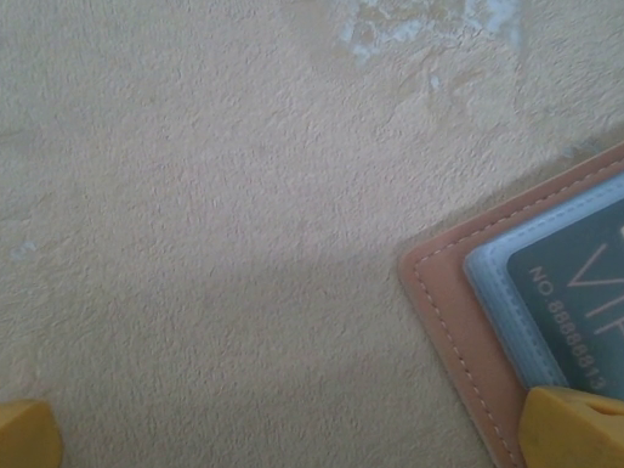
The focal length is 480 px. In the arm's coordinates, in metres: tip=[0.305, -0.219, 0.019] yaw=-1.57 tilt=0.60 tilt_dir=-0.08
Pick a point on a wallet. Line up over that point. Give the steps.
Wallet: at (457, 325)
Spot straight below the gripper: (281, 409)
Gap right in the picture ≈ 0.037 m
Gap up in the picture ≈ 0.017 m
Picture right, in the arm's axes = (cos(yaw), sin(yaw)) = (cos(-1.57), sin(-1.57)) = (0.001, -1.000)
Picture up, in the arm's axes = (-sin(yaw), cos(yaw)) = (1.000, 0.001)
Move = gap right * picture right + gap up * picture up = 0.037 * (0.001, -1.000) + 0.017 * (1.000, 0.001) = (0.017, -0.037) m
Goal = tip + move = (0.305, -0.219) + (0.017, -0.037) = (0.322, -0.256) m
Distance to move = sqrt(0.017^2 + (-0.037)^2) = 0.041 m
Lined up to begin with (within 0.02 m)? 0.041 >= 0.02, so no
